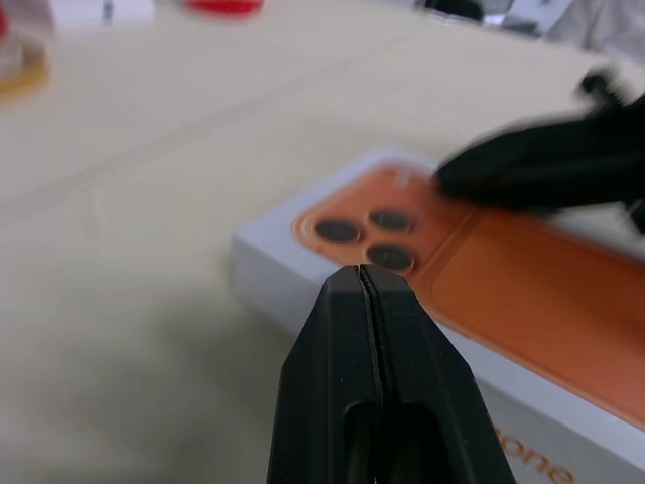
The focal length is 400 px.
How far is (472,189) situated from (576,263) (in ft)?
0.145

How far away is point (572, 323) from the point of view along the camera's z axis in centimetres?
11.0

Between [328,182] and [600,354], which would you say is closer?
[600,354]

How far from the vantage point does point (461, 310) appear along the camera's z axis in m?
0.110

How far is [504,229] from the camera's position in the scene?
0.472 feet

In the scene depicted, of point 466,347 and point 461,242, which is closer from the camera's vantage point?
point 466,347

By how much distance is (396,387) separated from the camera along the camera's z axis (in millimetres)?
58

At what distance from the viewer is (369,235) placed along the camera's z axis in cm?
13.5

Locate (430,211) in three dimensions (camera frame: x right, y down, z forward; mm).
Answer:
(41, -12, 150)

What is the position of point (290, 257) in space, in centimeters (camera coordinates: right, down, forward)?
(-1.0, 0.4, 12.4)

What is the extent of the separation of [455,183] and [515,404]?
0.086 meters

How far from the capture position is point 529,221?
0.488 feet

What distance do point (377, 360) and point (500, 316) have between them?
0.204 ft

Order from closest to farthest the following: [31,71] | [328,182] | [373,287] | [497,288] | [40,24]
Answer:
[373,287]
[497,288]
[328,182]
[31,71]
[40,24]

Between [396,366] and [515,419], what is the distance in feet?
0.170

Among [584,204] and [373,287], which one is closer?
[373,287]

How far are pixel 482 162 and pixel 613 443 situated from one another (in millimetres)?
98

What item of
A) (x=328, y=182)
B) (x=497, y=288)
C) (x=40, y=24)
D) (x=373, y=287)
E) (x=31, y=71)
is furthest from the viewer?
(x=40, y=24)

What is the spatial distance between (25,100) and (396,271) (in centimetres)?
25.8

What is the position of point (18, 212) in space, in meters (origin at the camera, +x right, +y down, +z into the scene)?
(-0.128, -0.013, 0.164)

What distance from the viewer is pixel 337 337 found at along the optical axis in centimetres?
6.6

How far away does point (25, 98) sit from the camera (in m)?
0.242

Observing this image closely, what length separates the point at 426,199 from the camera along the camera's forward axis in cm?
15.6
